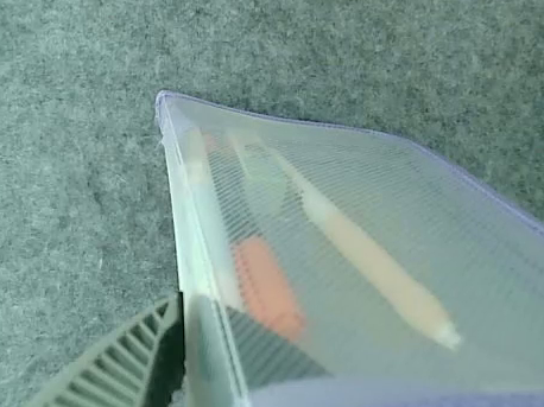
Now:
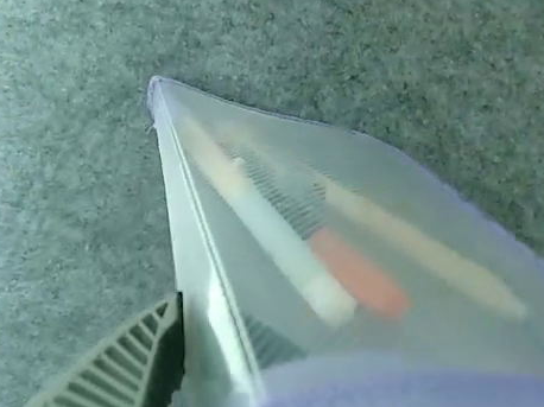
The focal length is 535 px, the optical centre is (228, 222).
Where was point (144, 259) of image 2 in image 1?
[41, 264]
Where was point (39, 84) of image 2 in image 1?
out of view
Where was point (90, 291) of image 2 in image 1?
out of view
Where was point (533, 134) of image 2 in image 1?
[410, 10]
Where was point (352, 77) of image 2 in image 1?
[198, 12]
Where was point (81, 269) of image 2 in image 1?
out of view
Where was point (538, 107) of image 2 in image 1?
out of view
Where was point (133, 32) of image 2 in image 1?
out of view
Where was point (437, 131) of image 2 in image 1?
[307, 39]
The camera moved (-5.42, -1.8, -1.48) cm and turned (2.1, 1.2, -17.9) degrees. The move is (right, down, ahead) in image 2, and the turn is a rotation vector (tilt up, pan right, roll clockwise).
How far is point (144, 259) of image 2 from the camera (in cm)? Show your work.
Match in image 1: (41, 264)
Lens distortion: small
Corrected for the turn = (41, 264) rotated by (-2.1, -1.2, 17.9) degrees = (21, 222)
Parallax in x = 21 - 144 = -123 px
Pixels from centre = 21 - 228 = -207 px
Depth = (focal length × move right - pixels from centre × move ahead) / parallax = (535 × (-5.42) - (-207) × (-1.48)) / (-123) = (-2899.7 - 306.36) / (-123) = -3206.06 / (-123) = 26.1 cm
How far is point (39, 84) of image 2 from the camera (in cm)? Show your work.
Match in image 1: out of view, so can't triangulate
Depth by eye ≈ 25.2 cm
